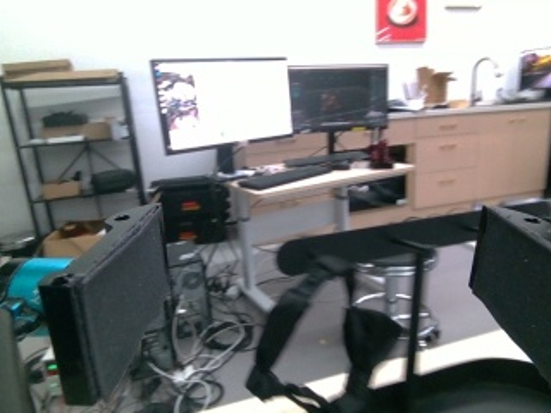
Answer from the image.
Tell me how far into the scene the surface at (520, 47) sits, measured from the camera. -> 346 cm
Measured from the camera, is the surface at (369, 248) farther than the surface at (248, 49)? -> No
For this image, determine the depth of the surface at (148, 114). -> 278 cm
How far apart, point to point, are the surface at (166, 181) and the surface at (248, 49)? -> 119 cm
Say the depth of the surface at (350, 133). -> 263 cm
